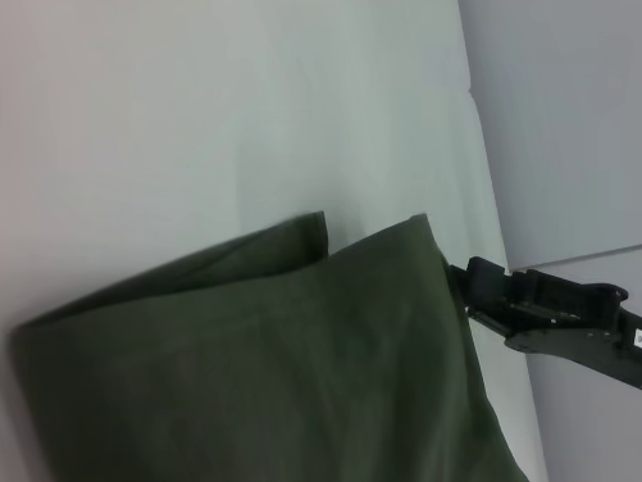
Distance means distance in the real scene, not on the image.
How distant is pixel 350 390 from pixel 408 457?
0.041 m

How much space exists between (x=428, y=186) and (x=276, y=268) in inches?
11.26

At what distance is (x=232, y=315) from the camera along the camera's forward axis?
282 millimetres

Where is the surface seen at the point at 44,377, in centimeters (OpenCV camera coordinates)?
(-7.6, 3.8, 21.9)

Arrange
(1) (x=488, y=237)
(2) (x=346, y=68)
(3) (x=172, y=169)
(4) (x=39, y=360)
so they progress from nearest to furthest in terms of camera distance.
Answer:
(4) (x=39, y=360), (3) (x=172, y=169), (2) (x=346, y=68), (1) (x=488, y=237)

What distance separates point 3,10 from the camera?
0.809 feet

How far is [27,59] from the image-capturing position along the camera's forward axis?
0.825ft

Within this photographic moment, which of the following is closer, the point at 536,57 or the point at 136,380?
the point at 136,380

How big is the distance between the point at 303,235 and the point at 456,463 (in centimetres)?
13.6

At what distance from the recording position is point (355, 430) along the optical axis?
32.6cm

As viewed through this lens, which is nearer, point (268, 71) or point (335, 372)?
point (335, 372)

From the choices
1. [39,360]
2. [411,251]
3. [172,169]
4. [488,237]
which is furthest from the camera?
[488,237]

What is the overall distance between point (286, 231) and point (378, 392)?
88mm

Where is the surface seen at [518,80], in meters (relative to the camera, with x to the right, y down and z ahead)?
(0.211, -0.172, 0.835)

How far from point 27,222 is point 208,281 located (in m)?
0.088

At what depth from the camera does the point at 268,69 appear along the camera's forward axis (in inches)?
15.90

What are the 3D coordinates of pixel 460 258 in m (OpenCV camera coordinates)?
(0.117, 0.015, 0.655)

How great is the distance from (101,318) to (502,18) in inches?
28.50

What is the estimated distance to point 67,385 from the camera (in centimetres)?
21.9

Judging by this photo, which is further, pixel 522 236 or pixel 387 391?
pixel 522 236

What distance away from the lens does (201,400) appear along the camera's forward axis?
0.247m

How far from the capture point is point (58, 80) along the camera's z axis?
0.859 feet

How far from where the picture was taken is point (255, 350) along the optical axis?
0.286m
